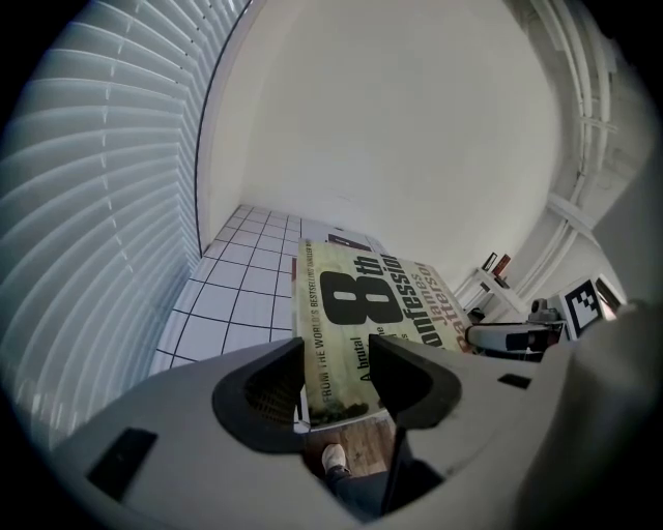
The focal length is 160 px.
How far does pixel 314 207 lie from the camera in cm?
58.3

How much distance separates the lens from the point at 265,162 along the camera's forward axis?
0.445m

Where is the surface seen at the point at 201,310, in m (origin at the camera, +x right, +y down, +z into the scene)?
(-0.210, 0.075, 0.201)

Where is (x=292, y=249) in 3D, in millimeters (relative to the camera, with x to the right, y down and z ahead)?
(-109, -36, 416)

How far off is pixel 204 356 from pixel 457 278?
163.3cm

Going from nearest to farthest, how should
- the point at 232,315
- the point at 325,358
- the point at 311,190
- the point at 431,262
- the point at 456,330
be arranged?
the point at 325,358 → the point at 456,330 → the point at 232,315 → the point at 311,190 → the point at 431,262

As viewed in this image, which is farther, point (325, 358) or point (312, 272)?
point (312, 272)

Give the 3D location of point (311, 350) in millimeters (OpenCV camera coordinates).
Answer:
(-14, 58, 96)

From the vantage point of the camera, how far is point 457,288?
1.289 metres

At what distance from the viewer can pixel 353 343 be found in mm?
104

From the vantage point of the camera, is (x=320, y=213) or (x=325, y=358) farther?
(x=320, y=213)

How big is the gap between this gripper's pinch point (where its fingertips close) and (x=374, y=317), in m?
0.029

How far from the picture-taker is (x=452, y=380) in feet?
0.131

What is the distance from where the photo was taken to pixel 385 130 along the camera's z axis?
44.0 centimetres

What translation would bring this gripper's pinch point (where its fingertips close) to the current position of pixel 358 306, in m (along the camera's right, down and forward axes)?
(0.013, -0.018, 0.012)

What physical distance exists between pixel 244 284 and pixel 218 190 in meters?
0.224

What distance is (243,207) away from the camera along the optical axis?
495mm

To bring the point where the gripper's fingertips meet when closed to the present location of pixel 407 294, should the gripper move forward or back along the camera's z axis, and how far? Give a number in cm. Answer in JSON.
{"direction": "forward", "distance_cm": 3.6}

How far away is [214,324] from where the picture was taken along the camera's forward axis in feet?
0.643

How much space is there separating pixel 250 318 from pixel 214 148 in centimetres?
31.6

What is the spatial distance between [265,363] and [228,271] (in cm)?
28.8

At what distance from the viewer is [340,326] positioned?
4.29 inches

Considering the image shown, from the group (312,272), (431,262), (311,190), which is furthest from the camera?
(431,262)

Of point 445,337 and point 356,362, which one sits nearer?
point 356,362

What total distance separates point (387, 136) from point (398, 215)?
341mm

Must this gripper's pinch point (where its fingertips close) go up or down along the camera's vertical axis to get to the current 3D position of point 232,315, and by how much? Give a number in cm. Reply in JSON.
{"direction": "down", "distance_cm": 3.1}

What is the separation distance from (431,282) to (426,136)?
645 millimetres
